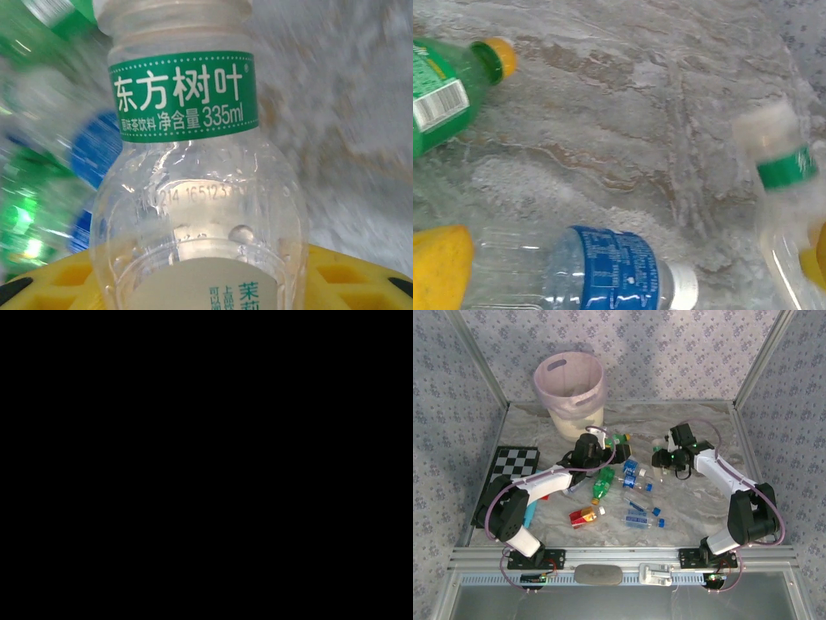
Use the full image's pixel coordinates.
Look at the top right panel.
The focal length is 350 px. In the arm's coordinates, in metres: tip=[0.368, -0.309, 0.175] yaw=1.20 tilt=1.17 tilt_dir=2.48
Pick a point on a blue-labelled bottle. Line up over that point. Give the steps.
Blue-labelled bottle: pixel (608, 275)
Where the gripper would land: (496, 305)
Error right in the image ≈ 0.038 m
Error up in the image ≈ 0.010 m
Image right, in the arm's axes = (cos(yaw), sin(yaw)) = (cos(1.20), sin(1.20)) = (0.362, 0.932)
Image up, in the arm's axes = (-sin(yaw), cos(yaw)) = (-0.932, 0.362)
Move = error right × image right + error up × image up = 0.038 × (0.362, 0.932) + 0.010 × (-0.932, 0.362) = (0.004, 0.039) m
New position = tip + move = (0.368, -0.309) + (0.004, 0.039) = (0.372, -0.270) m
Distance to move = √(0.004² + 0.039²) = 0.039 m
Lined up to begin with (within 0.02 m)? 0.039 ≥ 0.02, so no
